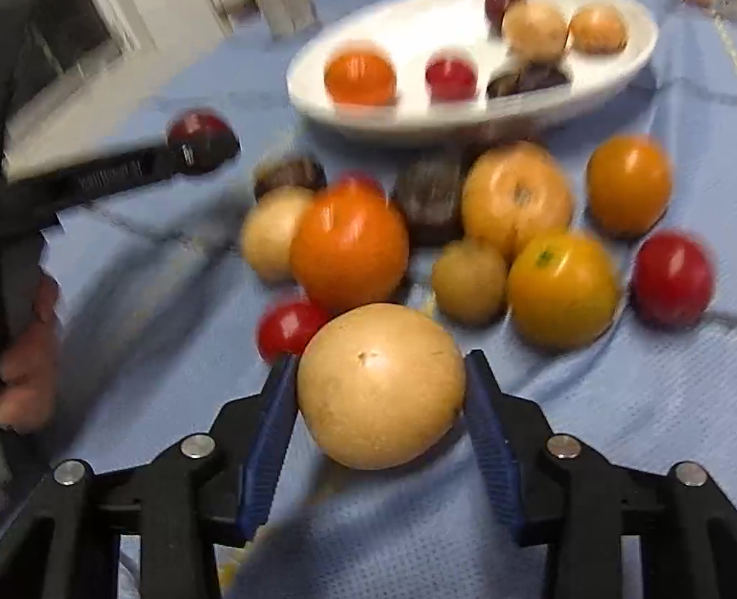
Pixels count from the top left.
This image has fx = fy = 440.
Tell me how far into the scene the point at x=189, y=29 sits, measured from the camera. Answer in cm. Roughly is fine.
124

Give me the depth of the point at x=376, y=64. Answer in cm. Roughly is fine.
24

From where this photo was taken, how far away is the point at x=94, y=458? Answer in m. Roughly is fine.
0.18

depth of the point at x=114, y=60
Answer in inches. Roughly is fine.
46

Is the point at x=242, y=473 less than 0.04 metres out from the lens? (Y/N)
N

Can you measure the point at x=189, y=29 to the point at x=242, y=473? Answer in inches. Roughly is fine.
64

